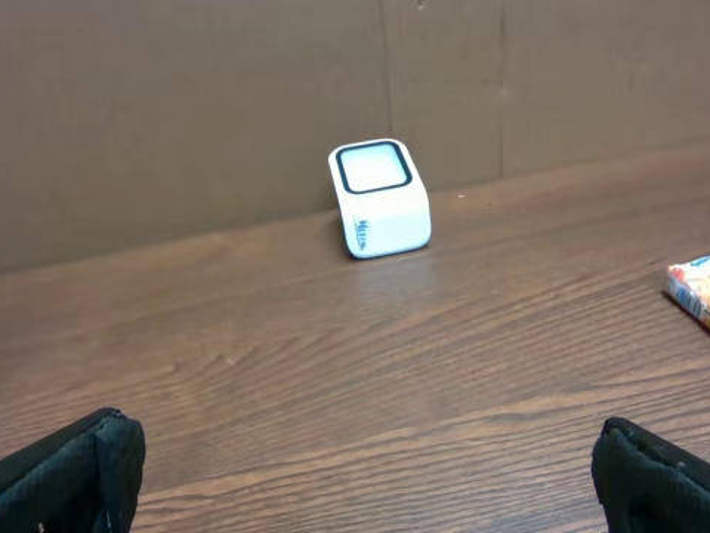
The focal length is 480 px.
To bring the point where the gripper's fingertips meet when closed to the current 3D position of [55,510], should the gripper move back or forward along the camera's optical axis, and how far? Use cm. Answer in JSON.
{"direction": "back", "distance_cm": 2.0}

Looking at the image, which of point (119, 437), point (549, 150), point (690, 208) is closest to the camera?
point (119, 437)

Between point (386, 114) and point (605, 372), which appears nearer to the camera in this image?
point (605, 372)

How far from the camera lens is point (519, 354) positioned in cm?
34.9

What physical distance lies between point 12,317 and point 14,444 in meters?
0.21

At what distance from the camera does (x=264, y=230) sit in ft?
1.97

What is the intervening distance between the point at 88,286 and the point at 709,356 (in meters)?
0.58

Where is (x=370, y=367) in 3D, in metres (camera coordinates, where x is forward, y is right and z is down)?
(0.358, 0.012, 0.075)

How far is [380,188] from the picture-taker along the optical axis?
1.619 feet

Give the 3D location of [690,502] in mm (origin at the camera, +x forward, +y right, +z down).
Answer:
(68, 49, 34)

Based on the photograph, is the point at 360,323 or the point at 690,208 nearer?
the point at 360,323

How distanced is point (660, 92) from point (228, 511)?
706mm

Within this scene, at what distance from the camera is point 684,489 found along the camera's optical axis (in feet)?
0.23

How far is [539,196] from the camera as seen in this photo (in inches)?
22.75

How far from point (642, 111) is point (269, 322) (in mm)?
574

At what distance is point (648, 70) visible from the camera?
61.5 cm

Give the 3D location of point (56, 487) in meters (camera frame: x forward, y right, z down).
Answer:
(0.075, -0.046, 0.034)

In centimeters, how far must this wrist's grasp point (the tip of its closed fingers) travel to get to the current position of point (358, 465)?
21.0

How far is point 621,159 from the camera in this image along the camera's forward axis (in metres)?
0.65

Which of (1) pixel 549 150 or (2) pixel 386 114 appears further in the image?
(1) pixel 549 150

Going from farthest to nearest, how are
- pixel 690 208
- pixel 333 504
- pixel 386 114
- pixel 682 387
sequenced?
pixel 386 114 → pixel 690 208 → pixel 682 387 → pixel 333 504

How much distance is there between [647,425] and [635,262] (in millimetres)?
195

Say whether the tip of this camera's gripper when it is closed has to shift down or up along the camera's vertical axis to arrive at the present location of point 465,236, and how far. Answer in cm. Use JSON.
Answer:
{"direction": "up", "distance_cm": 6.6}

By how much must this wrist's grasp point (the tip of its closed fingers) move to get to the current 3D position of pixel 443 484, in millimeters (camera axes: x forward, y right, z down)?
(173, 49, 89)

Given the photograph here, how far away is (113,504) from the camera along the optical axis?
9.0cm

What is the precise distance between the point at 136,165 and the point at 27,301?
0.636ft

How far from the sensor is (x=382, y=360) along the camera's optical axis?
0.36 meters
